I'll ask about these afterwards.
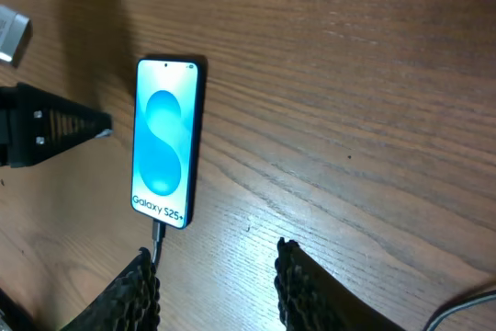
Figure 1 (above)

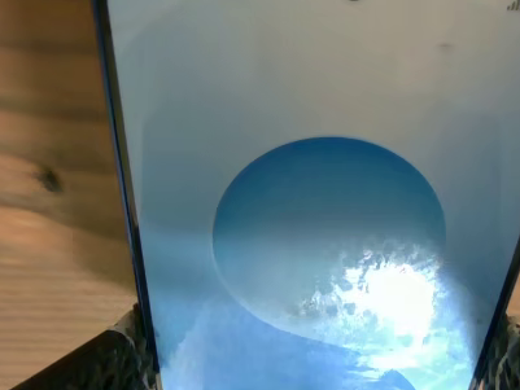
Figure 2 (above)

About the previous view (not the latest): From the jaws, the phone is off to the left as seen in the photo.
